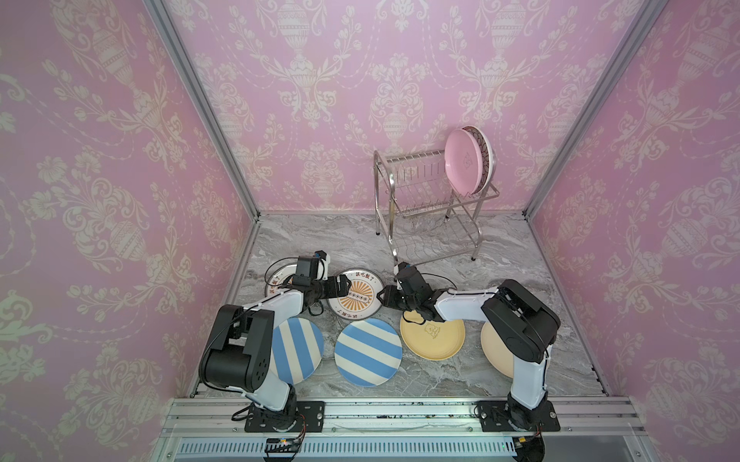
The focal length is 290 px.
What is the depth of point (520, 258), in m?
1.08
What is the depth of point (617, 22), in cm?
73.6
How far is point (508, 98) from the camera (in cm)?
89.2
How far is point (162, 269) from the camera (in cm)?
74.9
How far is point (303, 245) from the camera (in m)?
1.13
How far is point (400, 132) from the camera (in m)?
0.98
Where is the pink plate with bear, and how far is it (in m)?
(458, 152), 0.905 m
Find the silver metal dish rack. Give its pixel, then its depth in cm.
(426, 221), 121.1 cm
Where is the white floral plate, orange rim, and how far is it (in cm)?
(487, 151), 76.7 cm
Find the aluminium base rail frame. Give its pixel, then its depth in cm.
(352, 431), 73.6 cm
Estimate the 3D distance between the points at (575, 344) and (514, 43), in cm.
89.4
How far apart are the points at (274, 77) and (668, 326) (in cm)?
122.0
